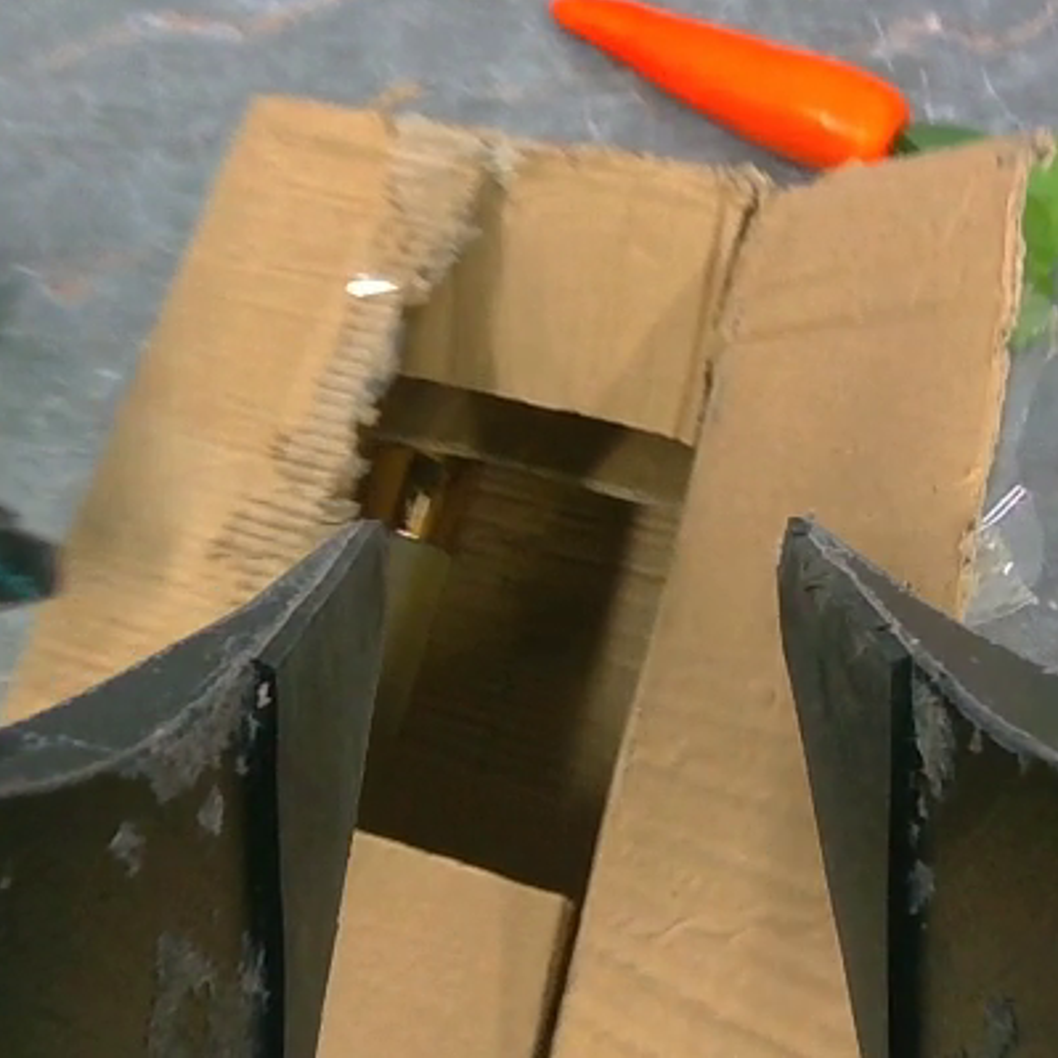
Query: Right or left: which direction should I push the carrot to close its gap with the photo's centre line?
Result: Left
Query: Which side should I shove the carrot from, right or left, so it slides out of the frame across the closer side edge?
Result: Left
